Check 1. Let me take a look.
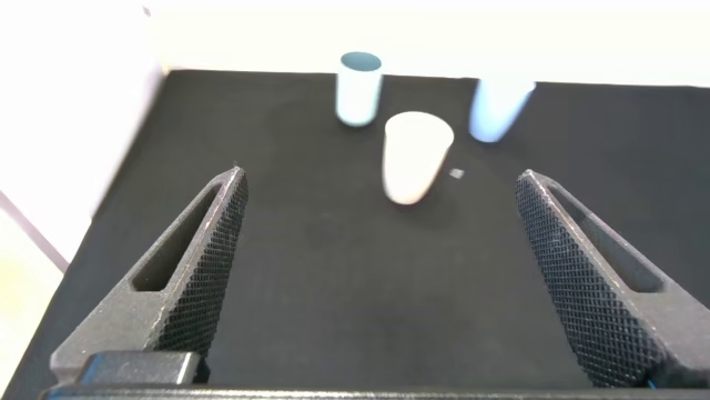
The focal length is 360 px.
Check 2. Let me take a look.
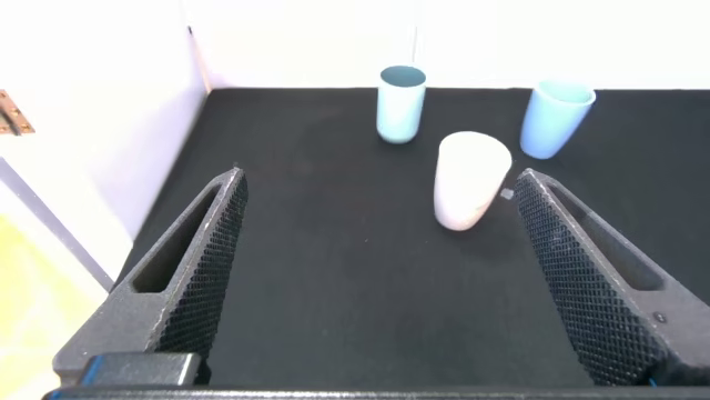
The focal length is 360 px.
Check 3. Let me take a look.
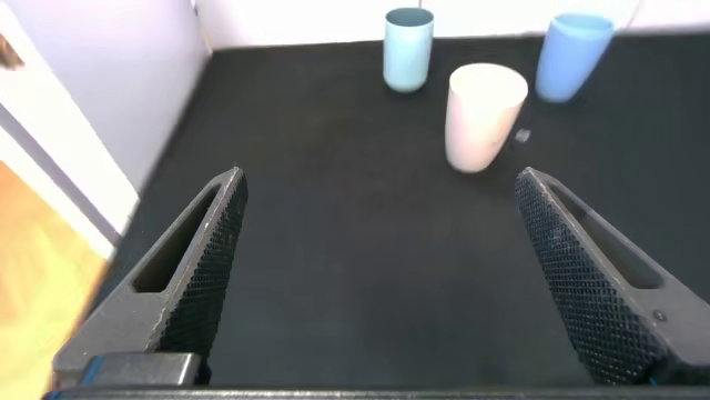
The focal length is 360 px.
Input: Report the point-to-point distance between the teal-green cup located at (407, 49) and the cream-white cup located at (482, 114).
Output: The real-world distance between the teal-green cup located at (407, 49) and the cream-white cup located at (482, 114) is approximately 190 mm.
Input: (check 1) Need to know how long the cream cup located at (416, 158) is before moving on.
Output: The actual length of the cream cup located at (416, 158) is close to 116 mm.
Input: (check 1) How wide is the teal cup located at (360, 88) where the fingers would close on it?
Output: The teal cup located at (360, 88) measures 67 mm across.
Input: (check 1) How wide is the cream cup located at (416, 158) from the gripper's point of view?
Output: A gripper closing on the cream cup located at (416, 158) needs an opening of about 74 mm.
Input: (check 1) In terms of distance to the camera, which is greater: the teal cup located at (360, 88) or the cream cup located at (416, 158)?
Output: For the teal cup located at (360, 88) versus the cream cup located at (416, 158), the deeper object is the teal cup.
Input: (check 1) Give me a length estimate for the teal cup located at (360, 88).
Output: The longest measurement of the teal cup located at (360, 88) is around 116 mm.
